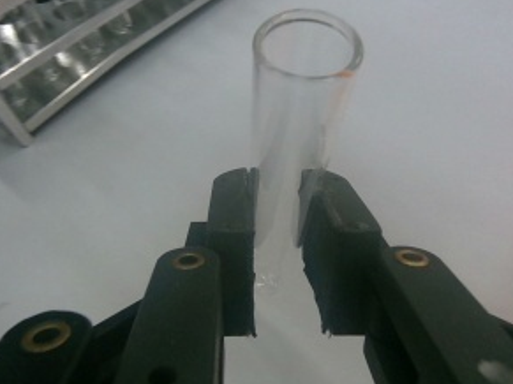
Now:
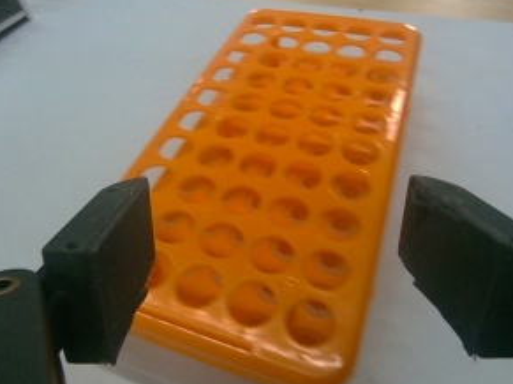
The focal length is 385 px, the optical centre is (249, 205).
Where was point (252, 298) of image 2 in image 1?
out of view
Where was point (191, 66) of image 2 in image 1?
out of view
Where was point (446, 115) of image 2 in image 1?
out of view
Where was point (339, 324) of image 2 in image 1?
out of view
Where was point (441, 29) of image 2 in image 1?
out of view
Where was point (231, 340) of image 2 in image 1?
out of view
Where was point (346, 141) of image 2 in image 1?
out of view
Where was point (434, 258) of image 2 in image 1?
on the gripper
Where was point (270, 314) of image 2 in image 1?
out of view
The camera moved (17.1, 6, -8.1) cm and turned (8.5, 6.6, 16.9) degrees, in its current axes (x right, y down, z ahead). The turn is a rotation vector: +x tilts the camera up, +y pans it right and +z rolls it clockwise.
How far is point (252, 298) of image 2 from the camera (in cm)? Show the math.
In image 1: out of view, so can't triangulate
Depth by eye ≈ 14.6 cm
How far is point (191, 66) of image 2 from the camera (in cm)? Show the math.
In image 1: out of view, so can't triangulate
Depth by eye ≈ 33.1 cm
